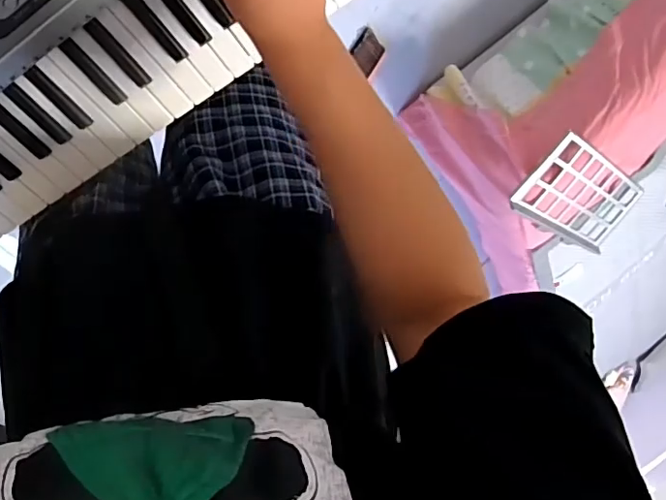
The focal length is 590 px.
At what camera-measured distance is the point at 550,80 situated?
1.26 meters

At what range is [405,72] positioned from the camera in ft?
4.60

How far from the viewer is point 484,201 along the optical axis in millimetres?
1348

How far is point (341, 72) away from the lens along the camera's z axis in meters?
0.36

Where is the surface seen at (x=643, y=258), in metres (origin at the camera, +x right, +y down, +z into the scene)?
(1.014, 0.074, 1.717)

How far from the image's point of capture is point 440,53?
54.91 inches

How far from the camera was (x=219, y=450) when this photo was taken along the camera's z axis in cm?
25.4

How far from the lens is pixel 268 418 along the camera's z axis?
0.923ft

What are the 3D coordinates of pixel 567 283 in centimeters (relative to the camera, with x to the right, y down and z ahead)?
(64.8, 11.0, 153.0)

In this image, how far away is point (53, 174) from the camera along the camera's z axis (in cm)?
52.6

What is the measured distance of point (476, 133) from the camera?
126.2 cm
